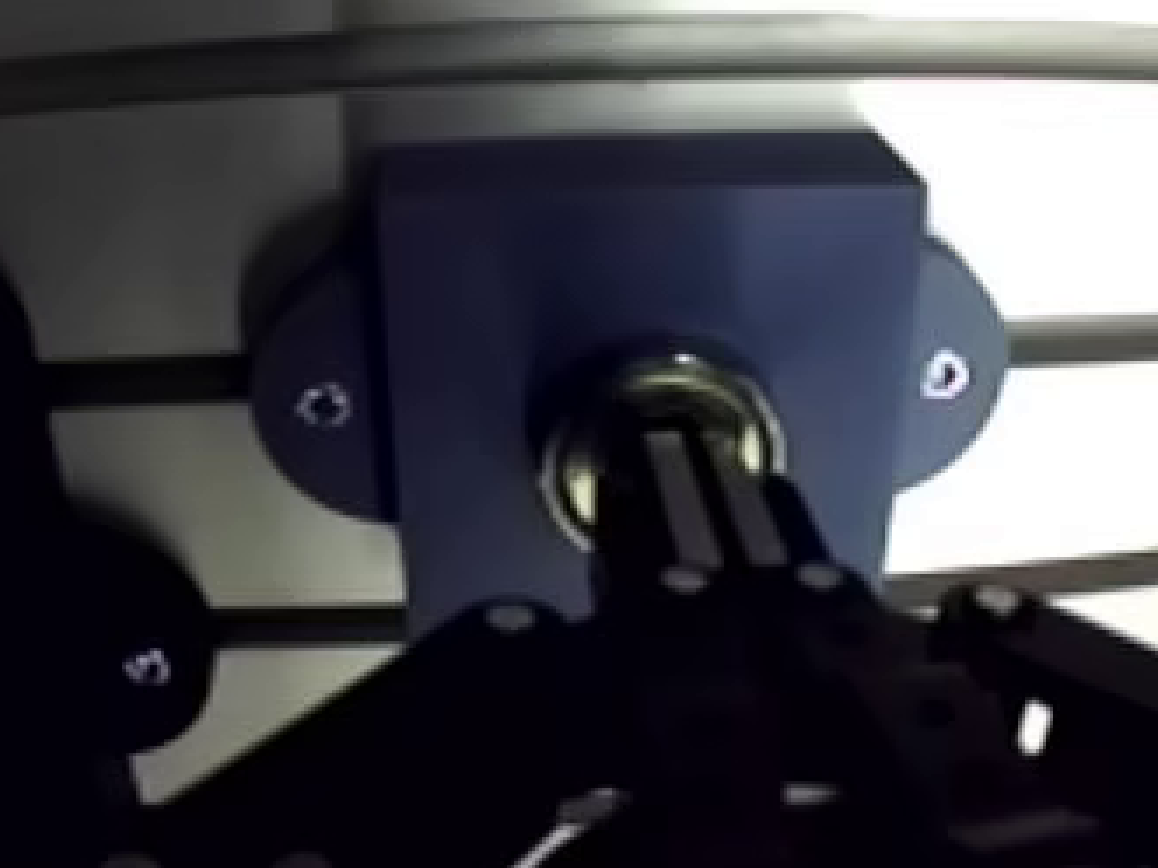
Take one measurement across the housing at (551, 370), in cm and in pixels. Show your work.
True size ≈ 11.6 cm
Opposite edges: (255, 409), (994, 314)
Size in the image = √((994 − 255)² + (409 − 314)²) = 745 px
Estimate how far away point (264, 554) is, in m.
0.228
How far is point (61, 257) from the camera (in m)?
0.204
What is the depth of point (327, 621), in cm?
23.9
